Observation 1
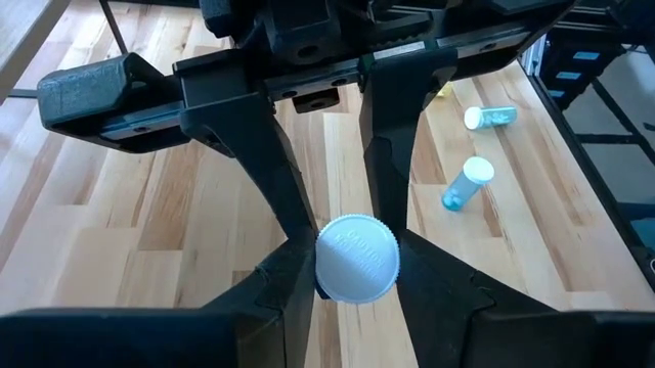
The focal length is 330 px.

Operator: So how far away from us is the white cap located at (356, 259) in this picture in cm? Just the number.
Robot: 9.6
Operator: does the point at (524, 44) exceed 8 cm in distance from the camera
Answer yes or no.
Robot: Yes
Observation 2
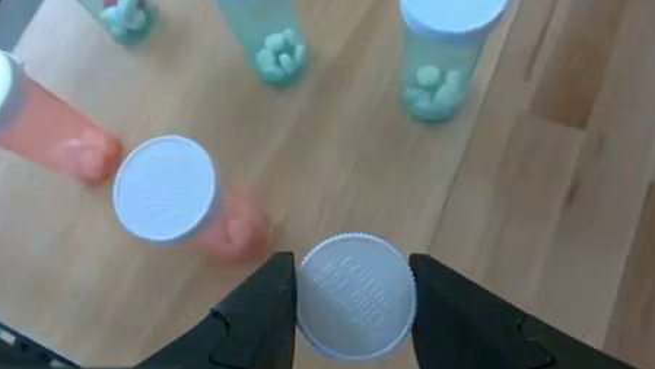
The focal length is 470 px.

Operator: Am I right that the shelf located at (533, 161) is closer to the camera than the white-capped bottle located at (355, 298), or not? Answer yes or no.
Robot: No
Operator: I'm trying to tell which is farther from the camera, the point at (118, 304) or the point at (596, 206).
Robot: point at (596, 206)
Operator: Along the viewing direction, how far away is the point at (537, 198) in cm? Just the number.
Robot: 30.2
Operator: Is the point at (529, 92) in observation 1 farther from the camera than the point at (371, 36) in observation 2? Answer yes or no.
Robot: Yes
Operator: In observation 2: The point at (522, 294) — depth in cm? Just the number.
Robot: 28.8
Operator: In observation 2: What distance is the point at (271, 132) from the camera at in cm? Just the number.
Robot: 17.6
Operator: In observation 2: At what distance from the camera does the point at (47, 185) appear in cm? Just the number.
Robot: 18.5
